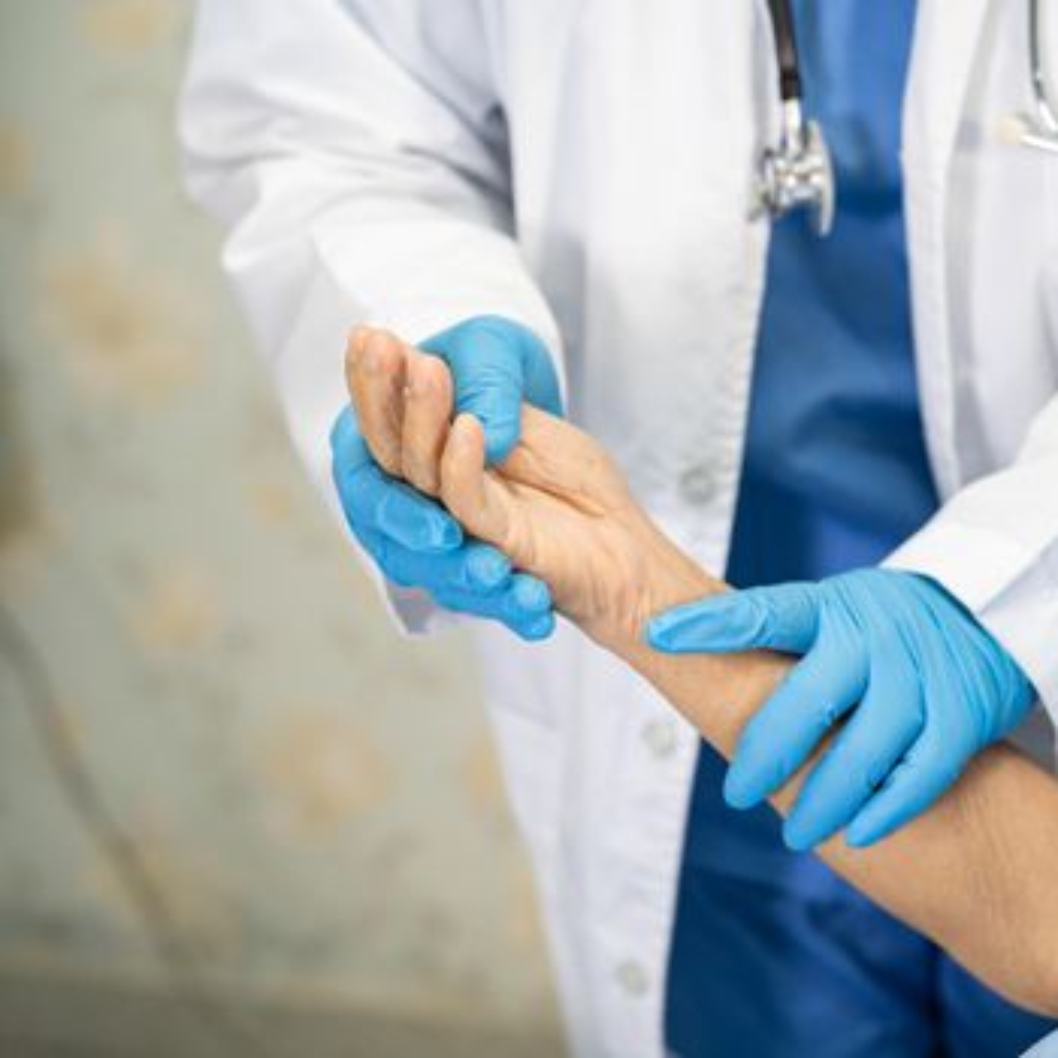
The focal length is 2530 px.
What would you say the width of the blue nitrile glove seen at x=869, y=675 is?

About 11.7 centimetres

So how far away from us is the blue nitrile glove seen at x=869, y=675 in this picture?

About 106.4 centimetres

